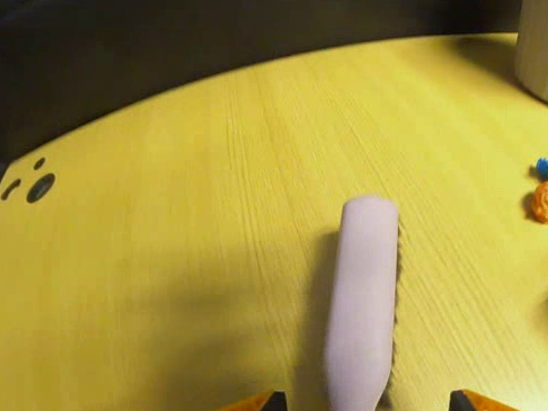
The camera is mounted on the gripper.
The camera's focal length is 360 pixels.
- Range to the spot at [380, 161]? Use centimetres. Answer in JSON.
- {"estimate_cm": 29}
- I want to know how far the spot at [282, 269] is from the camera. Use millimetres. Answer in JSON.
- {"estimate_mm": 245}
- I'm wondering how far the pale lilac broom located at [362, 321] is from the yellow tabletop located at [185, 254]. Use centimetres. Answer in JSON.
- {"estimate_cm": 16}
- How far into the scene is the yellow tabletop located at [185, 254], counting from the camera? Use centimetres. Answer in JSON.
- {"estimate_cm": 27}
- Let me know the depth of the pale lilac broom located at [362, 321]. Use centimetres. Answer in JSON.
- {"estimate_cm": 15}
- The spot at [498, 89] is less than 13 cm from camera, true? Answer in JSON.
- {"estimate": false}
